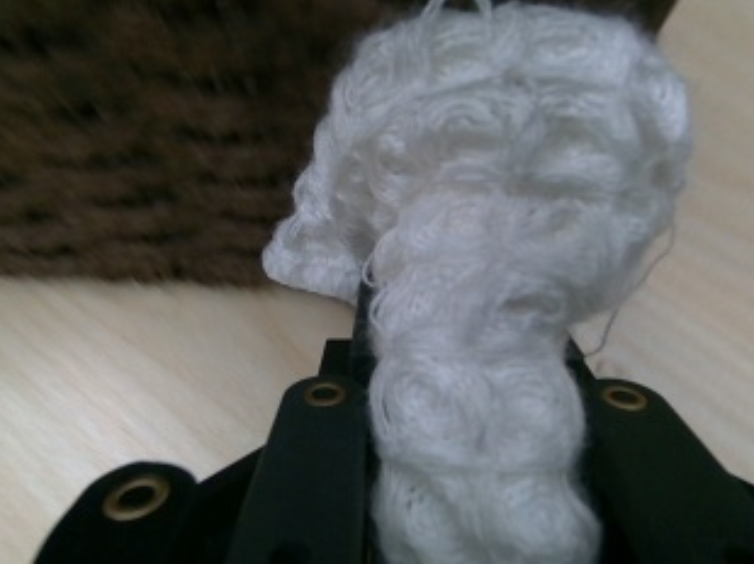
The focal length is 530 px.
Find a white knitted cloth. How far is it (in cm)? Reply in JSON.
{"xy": [490, 183], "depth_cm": 6.6}
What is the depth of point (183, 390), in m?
0.125
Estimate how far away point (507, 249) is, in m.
0.066
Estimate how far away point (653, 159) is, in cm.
6.5
